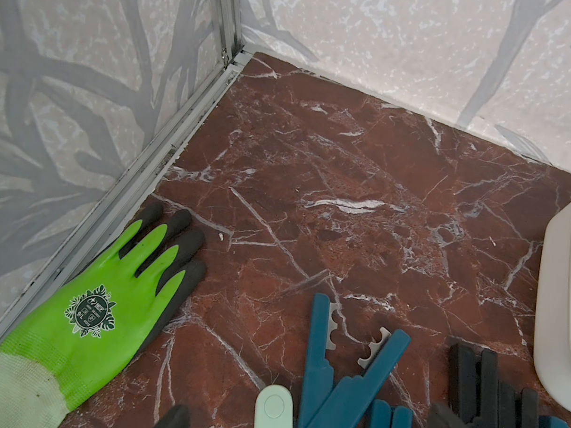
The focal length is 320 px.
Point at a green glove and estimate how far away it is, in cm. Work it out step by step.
Location: (80, 337)
Endpoints: (42, 304), (113, 377)
Size in the image = sqrt((113 - 42)**2 + (377 - 304)**2) = 102 px
Physical size ~ 9.1 cm
Depth = focal length * physical size / size in the image = 320 * 9.1 / 102 = 28.5 cm
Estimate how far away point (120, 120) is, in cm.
39.1
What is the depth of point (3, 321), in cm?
33.5
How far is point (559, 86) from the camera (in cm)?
40.4
